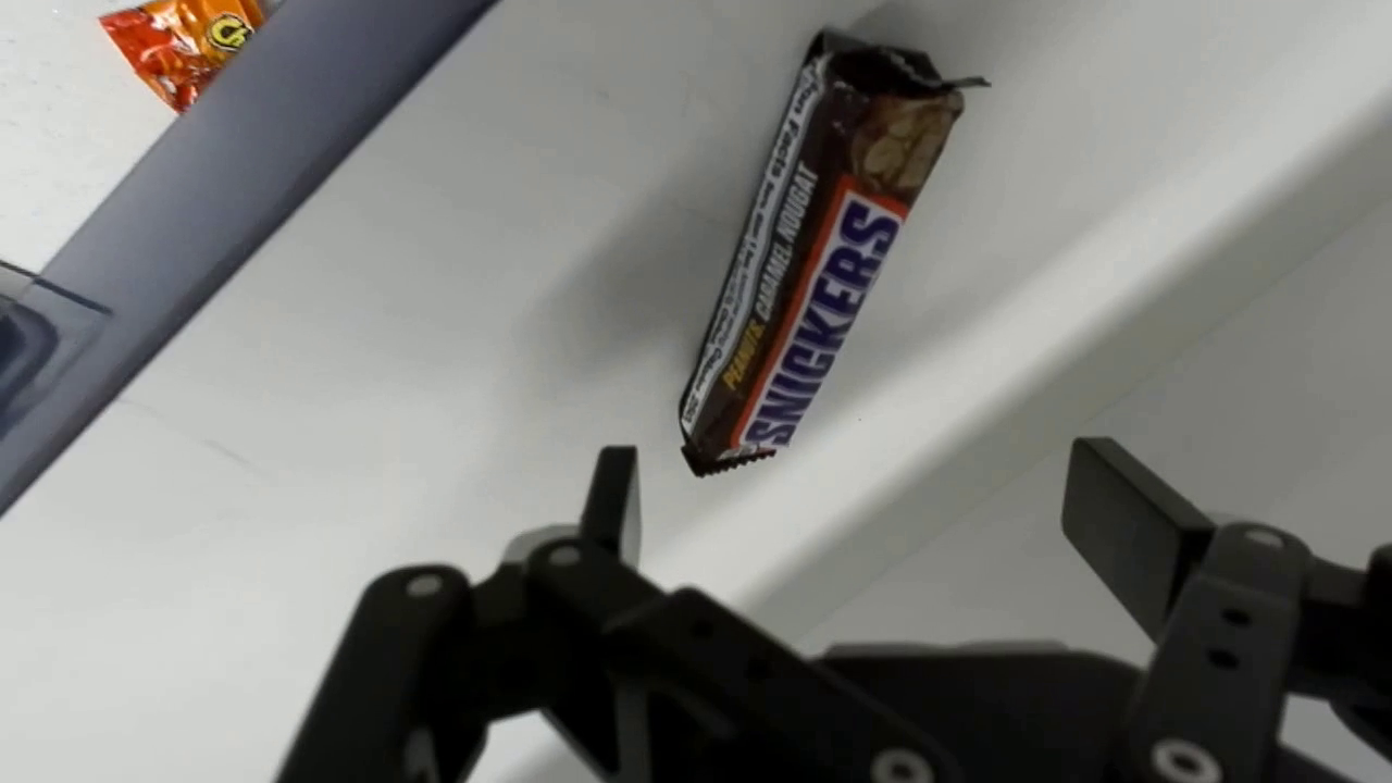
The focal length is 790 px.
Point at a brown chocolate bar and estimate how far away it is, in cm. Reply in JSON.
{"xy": [872, 112], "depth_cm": 15.0}
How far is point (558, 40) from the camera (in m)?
0.132
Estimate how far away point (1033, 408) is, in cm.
32.8
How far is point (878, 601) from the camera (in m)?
0.383
